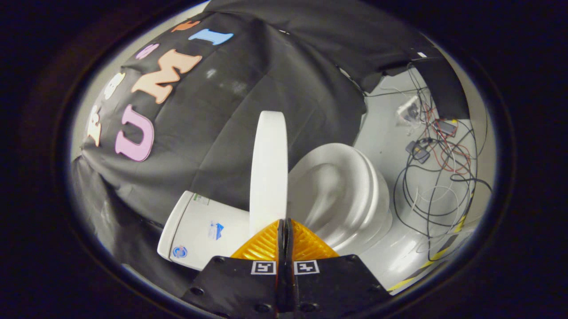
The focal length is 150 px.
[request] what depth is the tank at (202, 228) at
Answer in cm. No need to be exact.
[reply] 35 centimeters
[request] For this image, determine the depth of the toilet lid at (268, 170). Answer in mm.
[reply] 147 millimeters
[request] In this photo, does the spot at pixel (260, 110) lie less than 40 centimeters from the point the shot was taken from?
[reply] no
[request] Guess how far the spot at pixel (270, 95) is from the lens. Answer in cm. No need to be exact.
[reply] 66 centimeters
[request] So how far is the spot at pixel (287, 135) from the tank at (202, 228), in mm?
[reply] 607 millimeters
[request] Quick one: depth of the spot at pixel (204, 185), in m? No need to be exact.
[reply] 0.64 meters
